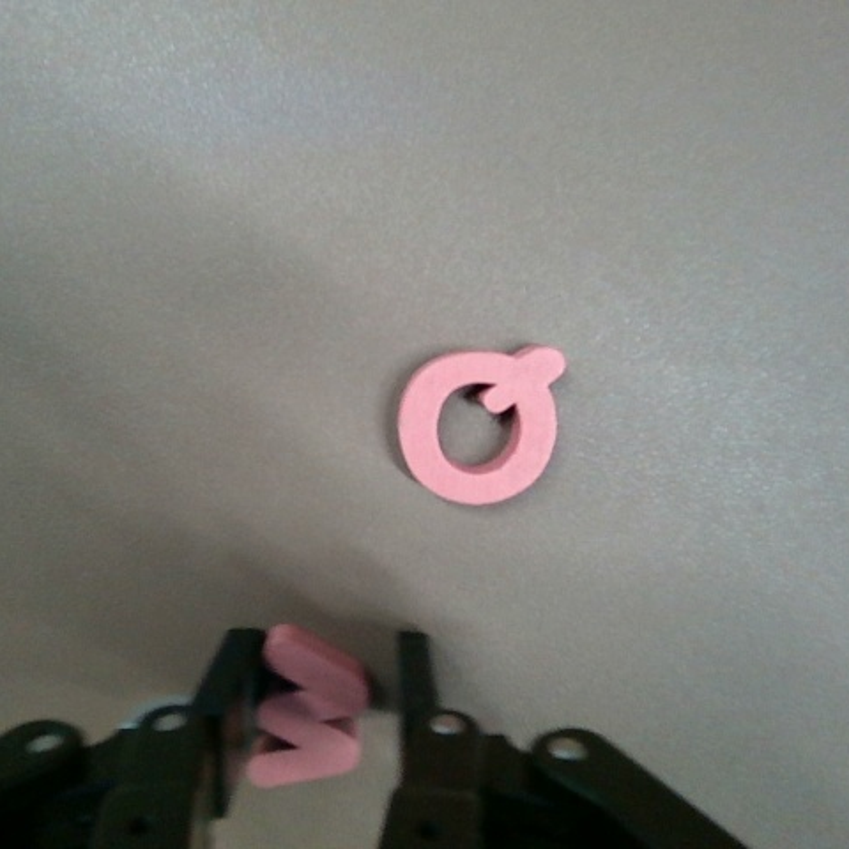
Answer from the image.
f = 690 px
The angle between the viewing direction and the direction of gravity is 8°.
